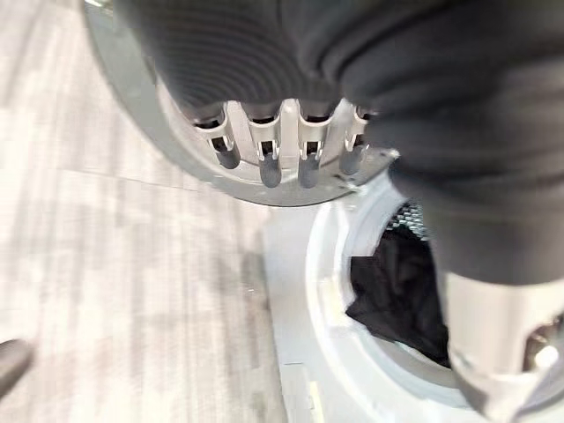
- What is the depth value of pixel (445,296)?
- about 0.071 m
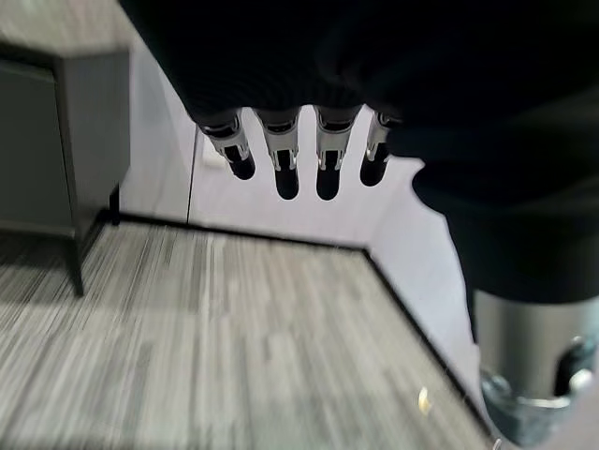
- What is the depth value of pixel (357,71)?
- about 0.058 m
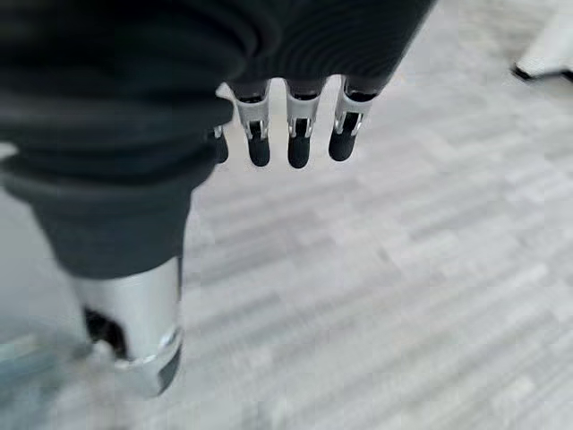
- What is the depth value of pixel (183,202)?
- about 0.078 m
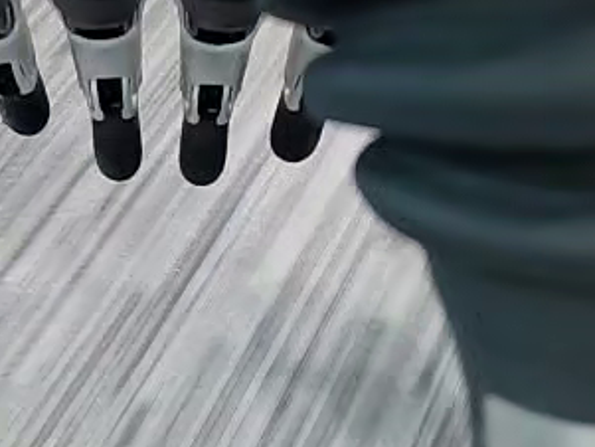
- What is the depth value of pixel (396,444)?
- about 0.568 m
